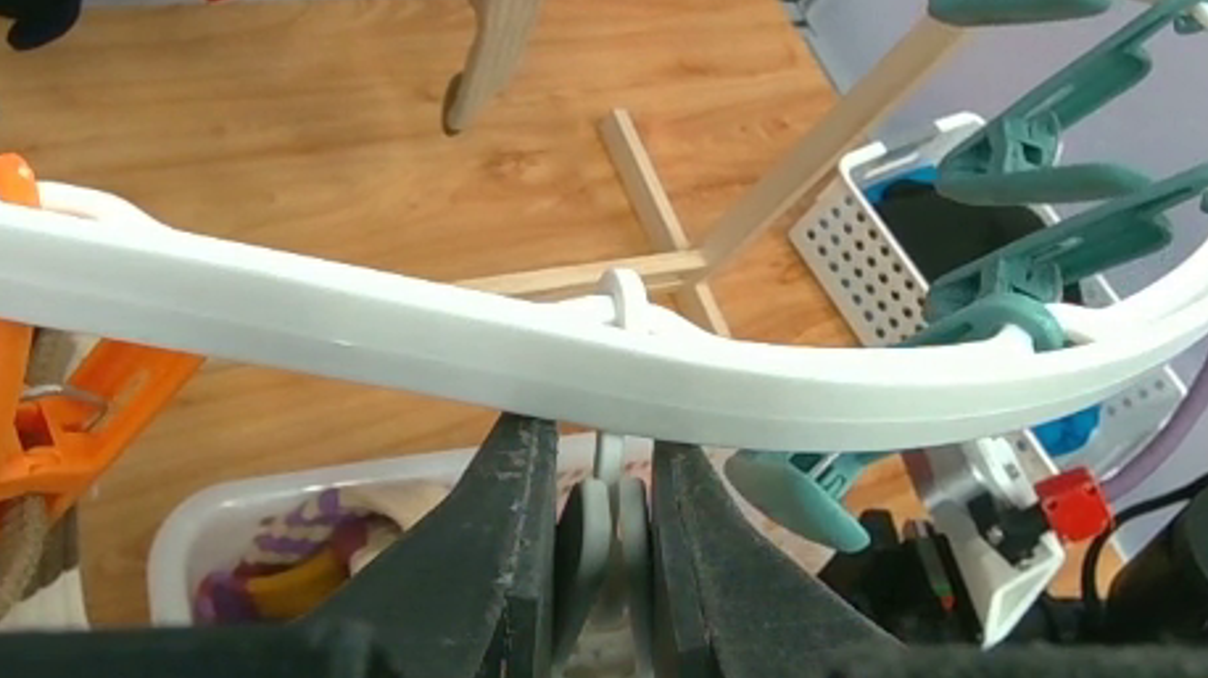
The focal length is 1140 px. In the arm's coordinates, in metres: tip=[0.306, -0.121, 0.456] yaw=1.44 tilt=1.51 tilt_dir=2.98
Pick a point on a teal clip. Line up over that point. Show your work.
Teal clip: at (1000, 167)
Where the gripper would land: (608, 438)
Gap right in the image ≈ 0.086 m
Gap up in the image ≈ 0.085 m
Image right, in the arm's axes = (cos(yaw), sin(yaw)) = (cos(1.44), sin(1.44)) = (0.130, 0.991)
Image up, in the arm's axes = (-sin(yaw), cos(yaw)) = (-0.991, 0.130)
Move = gap right × image right + gap up × image up = 0.086 × (0.130, 0.991) + 0.085 × (-0.991, 0.130) = (-0.073, 0.096) m
Goal = tip + move = (0.306, -0.121) + (-0.073, 0.096) = (0.233, -0.025) m
Length of the move = √((-0.073)² + 0.096²) = 0.121 m
Already lined up (within 0.02 m)? 0.121 ≥ 0.02, so no
